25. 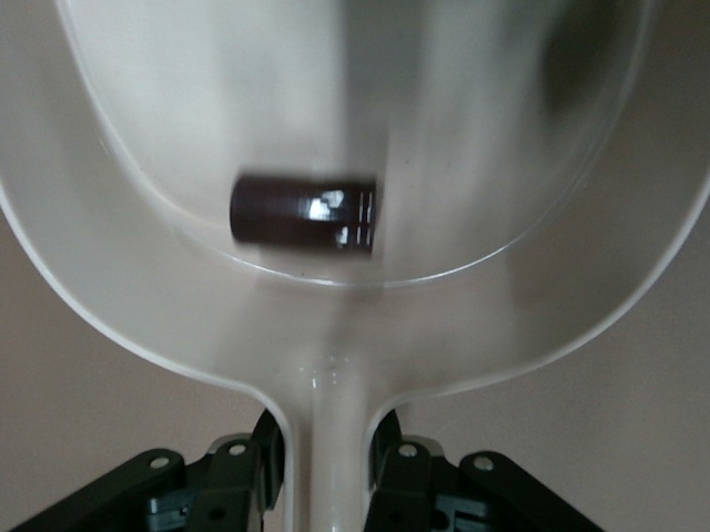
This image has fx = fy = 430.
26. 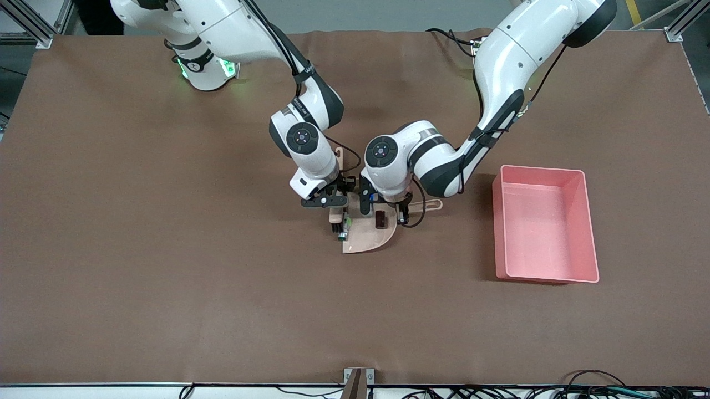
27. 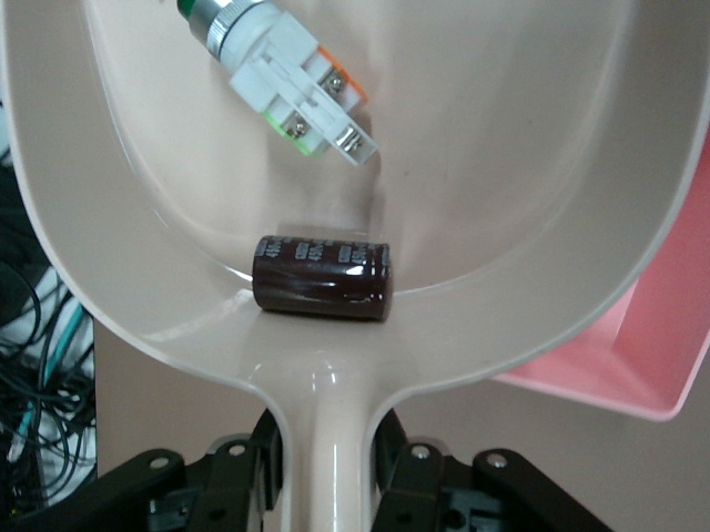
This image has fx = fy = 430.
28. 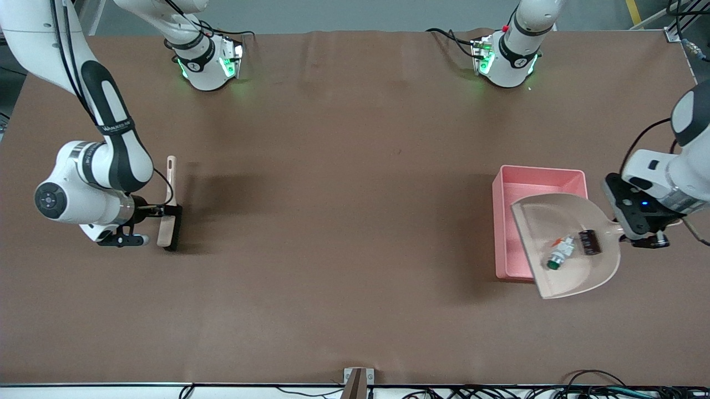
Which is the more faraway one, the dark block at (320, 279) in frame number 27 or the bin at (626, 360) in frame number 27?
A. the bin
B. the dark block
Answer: A
